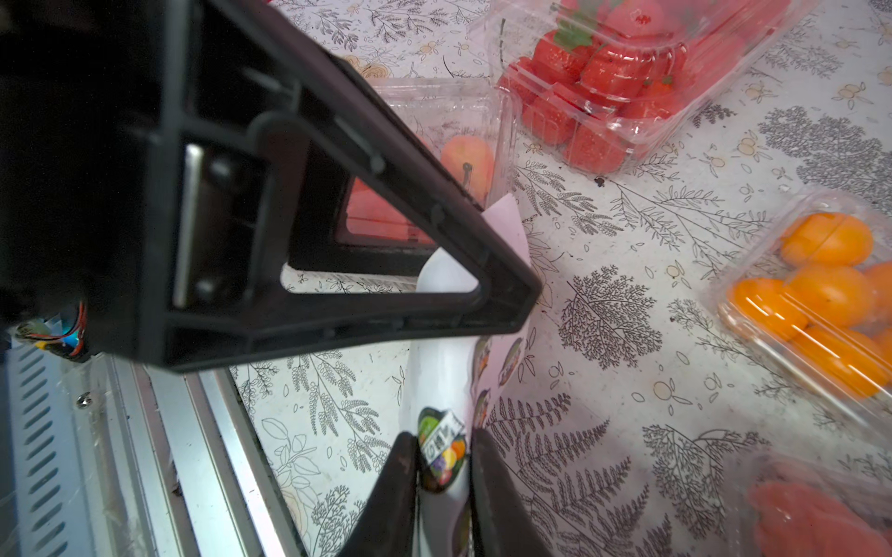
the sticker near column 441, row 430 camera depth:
0.09 meters
